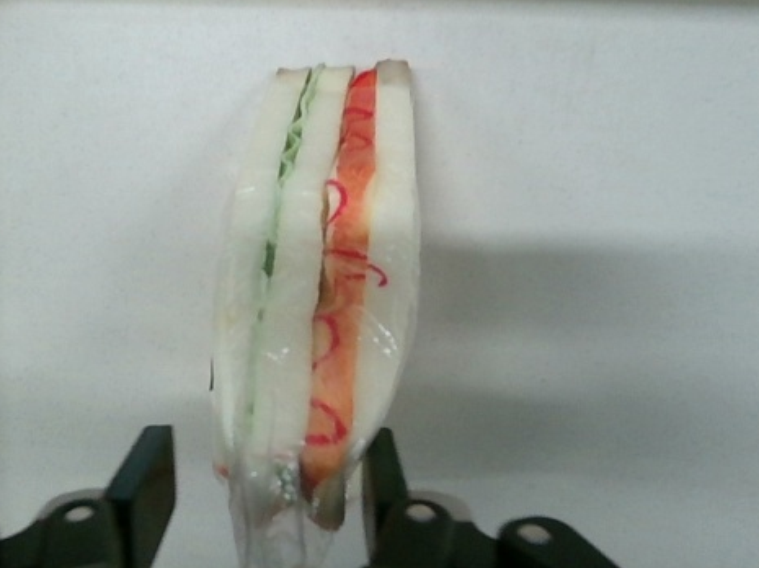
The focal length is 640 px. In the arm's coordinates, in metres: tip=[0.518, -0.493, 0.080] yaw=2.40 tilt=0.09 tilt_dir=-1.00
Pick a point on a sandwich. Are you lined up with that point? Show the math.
Sandwich: pixel (314, 294)
Where the gripper would land: (271, 455)
Error right in the image ≈ 0.013 m
Error up in the image ≈ 0.044 m
Image right, in the arm's axes = (cos(yaw), sin(yaw)) = (cos(2.40), sin(2.40)) = (-0.737, 0.675)
Image up, in the arm's axes = (-sin(yaw), cos(yaw)) = (-0.675, -0.737)
Move = error right × image right + error up × image up = 0.013 × (-0.737, 0.675) + 0.044 × (-0.675, -0.737) = (-0.039, -0.024) m
New position = tip + move = (0.518, -0.493) + (-0.039, -0.024) = (0.479, -0.517) m
Length of the move = √((-0.039)² + (-0.024)²) = 0.046 m
Lined up (within 0.02 m)? 0.046 ≥ 0.02, so no
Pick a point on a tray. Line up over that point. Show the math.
Tray: pixel (606, 181)
Where the gripper would land: (271, 455)
Error right in the image ≈ 0.108 m
Error up in the image ≈ 0.067 m
Image right, in the arm's axes = (cos(yaw), sin(yaw)) = (cos(2.40), sin(2.40)) = (-0.737, 0.675)
Image up, in the arm's axes = (-sin(yaw), cos(yaw)) = (-0.675, -0.737)
Move = error right × image right + error up × image up = 0.108 × (-0.737, 0.675) + 0.067 × (-0.675, -0.737) = (-0.125, 0.024) m
New position = tip + move = (0.518, -0.493) + (-0.125, 0.024) = (0.393, -0.469) m
Length of the move = √((-0.125)² + 0.024²) = 0.127 m
Already lined up (within 0.02 m)? 0.127 ≥ 0.02, so no
